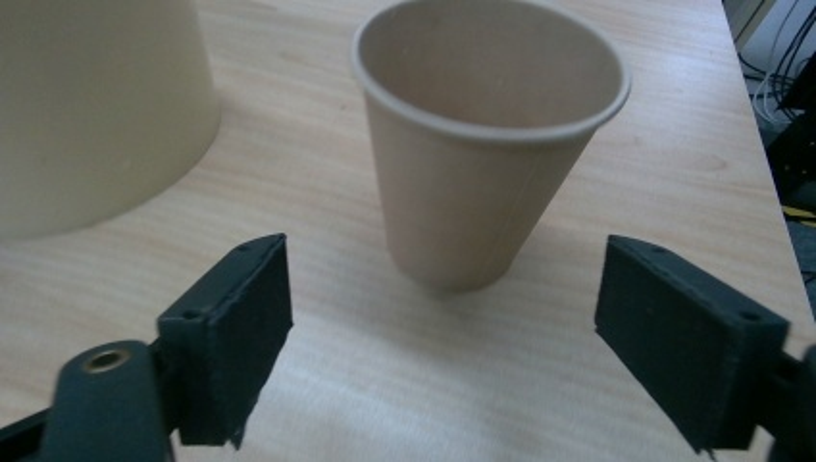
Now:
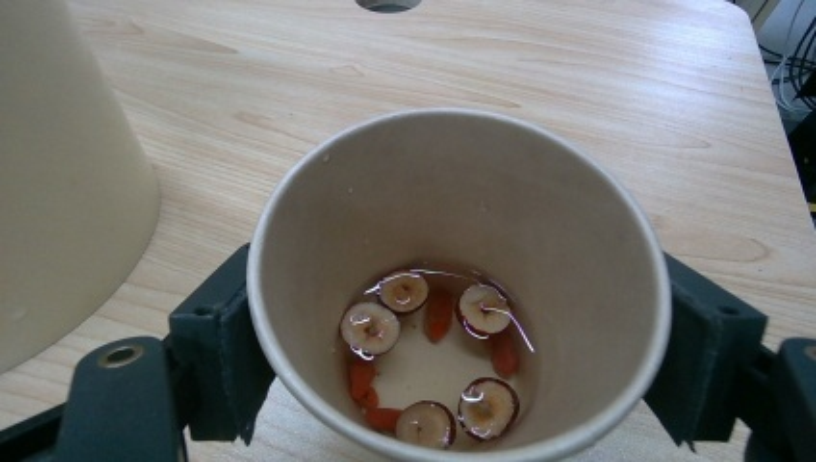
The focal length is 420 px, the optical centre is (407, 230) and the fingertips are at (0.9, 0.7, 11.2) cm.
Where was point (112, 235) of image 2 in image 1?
[190, 122]
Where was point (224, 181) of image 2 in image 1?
[273, 100]
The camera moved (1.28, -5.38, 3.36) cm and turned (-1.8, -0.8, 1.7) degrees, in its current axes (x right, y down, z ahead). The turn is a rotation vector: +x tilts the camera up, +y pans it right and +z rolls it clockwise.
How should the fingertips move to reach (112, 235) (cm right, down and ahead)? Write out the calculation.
In image 1: (190, 122)
Lens distortion: small
Corrected for the turn = (190, 122) rotated by (1.8, 0.8, -1.7) degrees = (192, 115)
Disparity in y = 115 - 235 = -120 px
Pixels from centre = 115 - 230 = -115 px
Depth = (focal length * move down - pixels from centre * move ahead) / disparity = (420 * (-5.38) - (-115) * 3.36) / (-120) = (-2259.6 - (-386.4)) / (-120) = -1873.2 / (-120) = 15.6 cm
Right of the camera = (x - centre x) * depth / focal length = (112 - 407) * 15.6 / 420 = -11.0 cm
Down from the camera = (y - centre y) * depth / focal length = (235 - 230) * 15.6 / 420 = 0.2 cm
From the fingertips = (right, down, depth) - fingertips = (-11.0, 0.2, 15.6) - (0.9, 0.7, 11.2) = (-11.9, -0.5, 4.4) cm
If I closed now, would that point be between the fingertips? no
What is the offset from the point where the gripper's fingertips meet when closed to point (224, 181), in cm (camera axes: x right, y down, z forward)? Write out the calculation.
In image 1: (273, 100)
Lens distortion: small
Corrected for the turn = (273, 100) rotated by (1.8, 0.8, -1.7) degrees = (274, 90)
Disparity in y = 90 - 181 = -91 px
Pixels from centre = 90 - 230 = -140 px
Depth = (focal length * move down - pixels from centre * move ahead) / disparity = (420 * (-5.38) - (-140) * 3.36) / (-91) = (-2259.6 - (-470.4)) / (-91) = -1789.2 / (-91) = 19.7 cm
Right of the camera = (x - centre x) * depth / focal length = (224 - 407) * 19.7 / 420 = -8.6 cm
Down from the camera = (y - centre y) * depth / focal length = (181 - 230) * 19.7 / 420 = -2.3 cm
From the fingertips = (right, down, depth) - fingertips = (-8.6, -2.3, 19.7) - (0.9, 0.7, 11.2) = (-9.5, -3.0, 8.5) cm
If I closed now, would that point be between the fingertips? no
